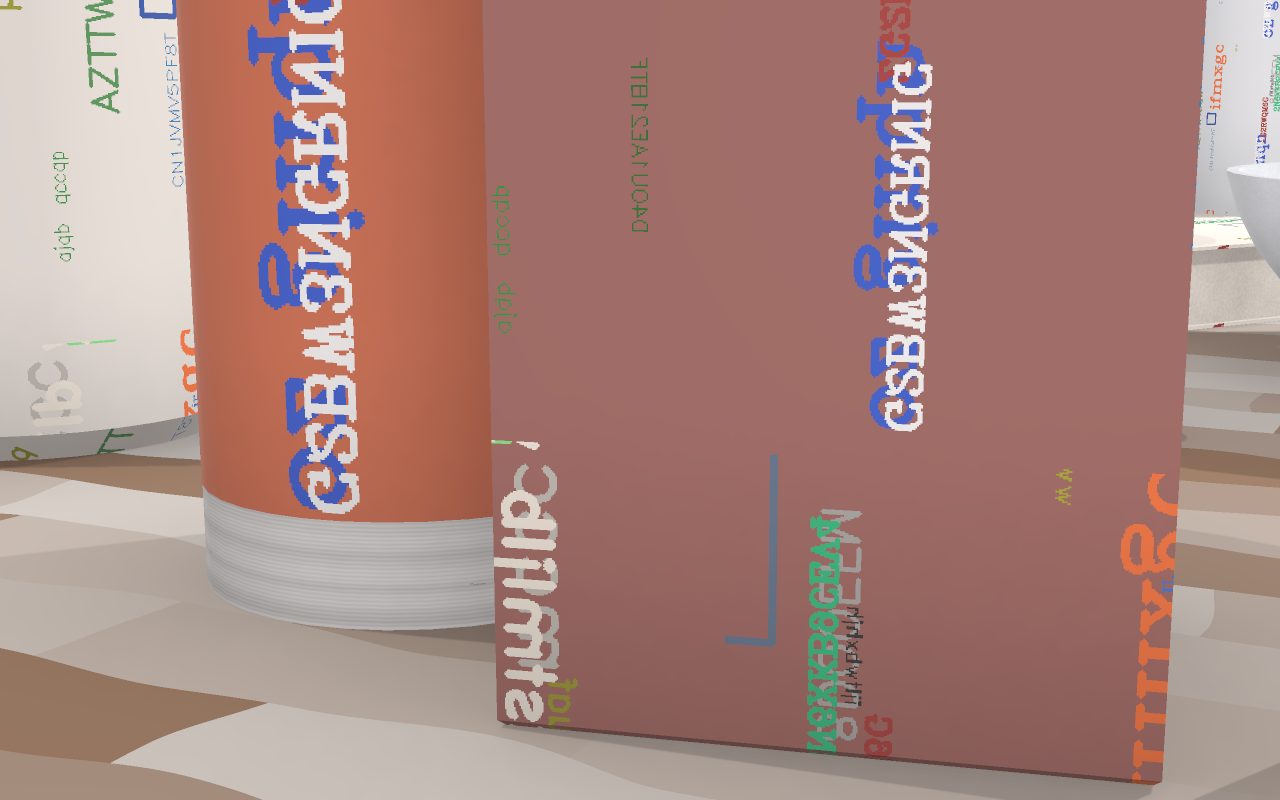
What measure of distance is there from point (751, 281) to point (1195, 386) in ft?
0.849

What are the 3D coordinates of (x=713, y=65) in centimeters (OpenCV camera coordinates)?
(0.8, -3.4, 17.3)

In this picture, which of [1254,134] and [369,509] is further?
[1254,134]

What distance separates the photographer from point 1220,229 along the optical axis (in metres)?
0.549

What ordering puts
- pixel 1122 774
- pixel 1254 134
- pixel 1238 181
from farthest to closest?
pixel 1254 134 > pixel 1238 181 > pixel 1122 774

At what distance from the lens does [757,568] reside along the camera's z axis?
0.597 feet

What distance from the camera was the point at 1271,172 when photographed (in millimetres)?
474

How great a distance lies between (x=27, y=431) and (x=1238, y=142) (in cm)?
44.8

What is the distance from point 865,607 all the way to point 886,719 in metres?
0.013

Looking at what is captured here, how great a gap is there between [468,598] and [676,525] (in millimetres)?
54

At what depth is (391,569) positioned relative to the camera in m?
0.226

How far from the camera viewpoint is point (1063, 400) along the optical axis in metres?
0.171

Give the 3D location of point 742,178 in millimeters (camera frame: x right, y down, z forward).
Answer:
(11, -23, 175)

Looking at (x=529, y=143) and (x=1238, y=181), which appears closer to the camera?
(x=529, y=143)

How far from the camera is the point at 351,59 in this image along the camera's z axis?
0.213 m

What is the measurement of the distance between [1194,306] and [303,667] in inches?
14.02

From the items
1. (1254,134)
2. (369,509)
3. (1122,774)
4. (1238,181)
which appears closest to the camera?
(1122,774)

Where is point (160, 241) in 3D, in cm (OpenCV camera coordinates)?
(-9.4, -3.1, 33.3)

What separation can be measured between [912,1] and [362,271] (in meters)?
0.084

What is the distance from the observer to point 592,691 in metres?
0.189

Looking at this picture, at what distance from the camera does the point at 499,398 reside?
0.610 feet

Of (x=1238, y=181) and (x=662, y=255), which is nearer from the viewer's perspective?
(x=662, y=255)

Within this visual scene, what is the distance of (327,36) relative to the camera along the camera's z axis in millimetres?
213
